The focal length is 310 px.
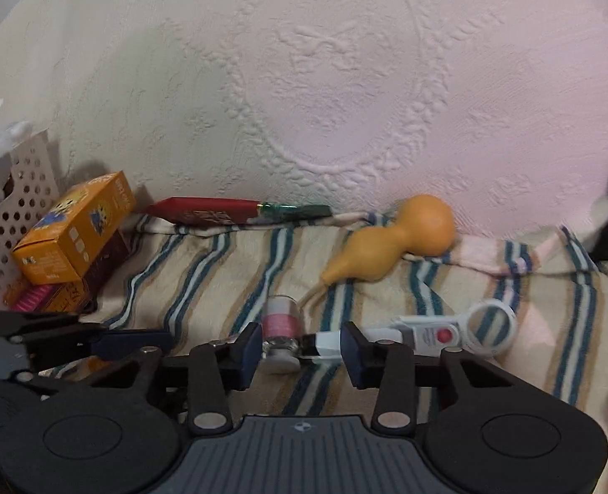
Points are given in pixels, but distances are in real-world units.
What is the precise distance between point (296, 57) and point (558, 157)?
20.5cm

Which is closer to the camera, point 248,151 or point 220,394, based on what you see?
point 220,394

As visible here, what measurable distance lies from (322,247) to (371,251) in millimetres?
46

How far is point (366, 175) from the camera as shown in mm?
217

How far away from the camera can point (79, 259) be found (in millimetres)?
188

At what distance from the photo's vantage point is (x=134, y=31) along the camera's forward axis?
8.64 inches

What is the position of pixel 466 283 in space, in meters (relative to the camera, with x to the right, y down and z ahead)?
(0.102, 0.022, 0.176)

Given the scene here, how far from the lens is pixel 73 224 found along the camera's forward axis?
0.18 m

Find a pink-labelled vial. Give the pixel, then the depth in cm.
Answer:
(281, 333), 16.1 cm

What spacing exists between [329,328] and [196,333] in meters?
0.09

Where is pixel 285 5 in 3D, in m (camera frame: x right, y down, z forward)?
(-0.014, -0.182, 0.182)

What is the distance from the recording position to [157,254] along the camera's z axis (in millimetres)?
265

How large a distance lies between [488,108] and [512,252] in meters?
0.10

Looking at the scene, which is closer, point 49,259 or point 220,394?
point 220,394

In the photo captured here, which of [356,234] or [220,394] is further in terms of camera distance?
[356,234]

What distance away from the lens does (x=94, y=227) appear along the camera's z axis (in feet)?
0.67

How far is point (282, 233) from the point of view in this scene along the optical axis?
0.798 ft

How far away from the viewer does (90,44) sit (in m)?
0.24
